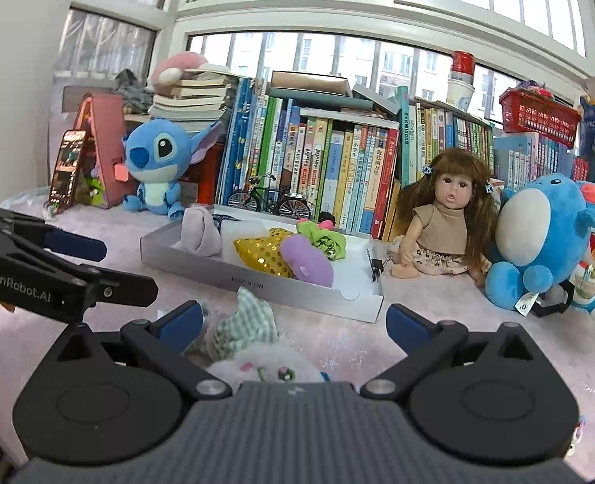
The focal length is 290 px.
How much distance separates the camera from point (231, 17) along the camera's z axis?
0.688 meters

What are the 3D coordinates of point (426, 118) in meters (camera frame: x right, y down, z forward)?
(0.277, -0.263, 0.540)

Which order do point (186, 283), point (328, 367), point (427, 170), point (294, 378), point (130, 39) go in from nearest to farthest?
point (294, 378) < point (328, 367) < point (186, 283) < point (427, 170) < point (130, 39)

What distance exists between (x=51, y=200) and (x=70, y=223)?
127mm

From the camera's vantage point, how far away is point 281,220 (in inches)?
20.73

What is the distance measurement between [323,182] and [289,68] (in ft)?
1.527

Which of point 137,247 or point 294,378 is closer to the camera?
point 294,378

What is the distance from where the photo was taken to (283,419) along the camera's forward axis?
52 mm

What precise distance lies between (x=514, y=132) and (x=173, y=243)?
743 mm

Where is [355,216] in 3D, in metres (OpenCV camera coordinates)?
(0.125, -0.055, 0.616)

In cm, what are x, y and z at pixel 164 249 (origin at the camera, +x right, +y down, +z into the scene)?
(-16.1, 1.0, 32.8)

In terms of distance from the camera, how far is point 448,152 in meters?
0.432

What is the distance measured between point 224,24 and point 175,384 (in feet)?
3.200

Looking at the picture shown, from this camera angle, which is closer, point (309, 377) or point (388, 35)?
point (309, 377)

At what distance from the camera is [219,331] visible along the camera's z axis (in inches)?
8.28

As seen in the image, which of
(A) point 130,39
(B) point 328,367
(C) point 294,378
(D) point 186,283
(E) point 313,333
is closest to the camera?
(C) point 294,378

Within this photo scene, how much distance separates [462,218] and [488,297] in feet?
0.477

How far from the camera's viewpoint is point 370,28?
608mm

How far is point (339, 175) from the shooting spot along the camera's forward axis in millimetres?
608

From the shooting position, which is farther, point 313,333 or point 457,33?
point 457,33

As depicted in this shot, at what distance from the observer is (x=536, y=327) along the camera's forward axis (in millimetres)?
311

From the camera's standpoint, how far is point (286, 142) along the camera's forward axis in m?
0.589

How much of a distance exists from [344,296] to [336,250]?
16.2 cm
